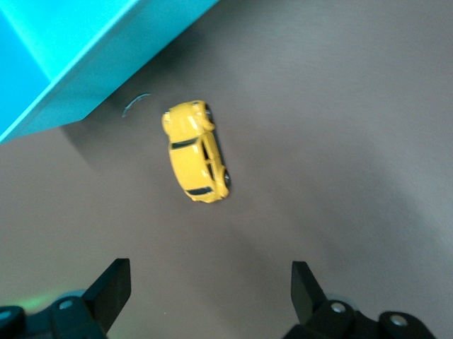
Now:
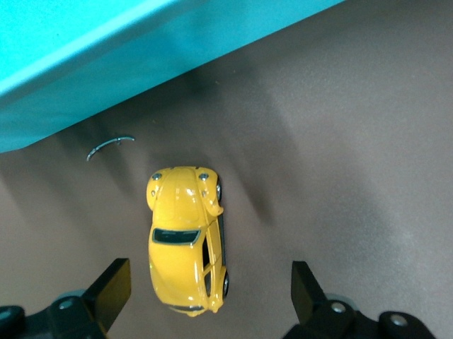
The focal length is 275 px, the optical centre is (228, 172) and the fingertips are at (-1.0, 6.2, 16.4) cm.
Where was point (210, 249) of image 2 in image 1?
[208, 149]
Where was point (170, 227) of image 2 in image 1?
[180, 139]
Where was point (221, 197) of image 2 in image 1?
[212, 119]
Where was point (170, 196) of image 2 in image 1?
[176, 121]
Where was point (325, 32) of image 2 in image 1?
out of view
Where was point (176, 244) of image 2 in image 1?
[184, 146]
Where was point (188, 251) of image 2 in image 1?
[192, 149]
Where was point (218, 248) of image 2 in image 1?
[215, 151]
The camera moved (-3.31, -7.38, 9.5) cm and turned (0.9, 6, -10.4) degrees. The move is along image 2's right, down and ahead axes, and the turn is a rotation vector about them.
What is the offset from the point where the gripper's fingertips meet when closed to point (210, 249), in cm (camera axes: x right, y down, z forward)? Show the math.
Same point in image 1: (208, 149)
Lens distortion: small
With the camera's turn undone = (208, 149) rotated by (-0.9, -6, 10.4) degrees = (183, 147)
Parallax in y = 147 - 249 = -102 px
Pixels from centre = 147 - 172 = -25 px
Depth = (focal length * move down - pixels from centre * move ahead) / parallax = (275 * (-7.38) - (-25) * 9.5) / (-102) = (-2029.5 - (-237.5)) / (-102) = -1792 / (-102) = 17.6 cm
Right of the camera = (x - centre x) * depth / focal length = (210 - 228) * 17.6 / 275 = -1.2 cm
Down from the camera = (y - centre y) * depth / focal length = (249 - 172) * 17.6 / 275 = 4.9 cm
Offset = (right, down, depth) - fingertips = (-1.2, 4.9, 17.6) - (-1.0, 6.2, 16.4) = (-0.2, -1.3, 1.2) cm
Is that point where the fingertips would close? maybe
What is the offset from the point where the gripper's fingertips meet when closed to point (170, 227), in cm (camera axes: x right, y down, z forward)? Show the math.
Same point in image 1: (180, 139)
Lens distortion: small
With the camera's turn undone = (180, 139) rotated by (-0.9, -6, 10.4) degrees = (157, 132)
Parallax in y = 132 - 227 = -95 px
Pixels from centre = 132 - 172 = -40 px
Depth = (focal length * move down - pixels from centre * move ahead) / parallax = (275 * (-7.38) - (-40) * 9.5) / (-95) = (-2029.5 - (-380)) / (-95) = -1649.5 / (-95) = 17.4 cm
Right of the camera = (x - centre x) * depth / focal length = (170 - 228) * 17.4 / 275 = -3.7 cm
Down from the camera = (y - centre y) * depth / focal length = (227 - 172) * 17.4 / 275 = 3.5 cm
Offset = (right, down, depth) - fingertips = (-3.7, 3.5, 17.4) - (-1.0, 6.2, 16.4) = (-2.7, -2.7, 1.0) cm
Is that point where the fingertips would close? no
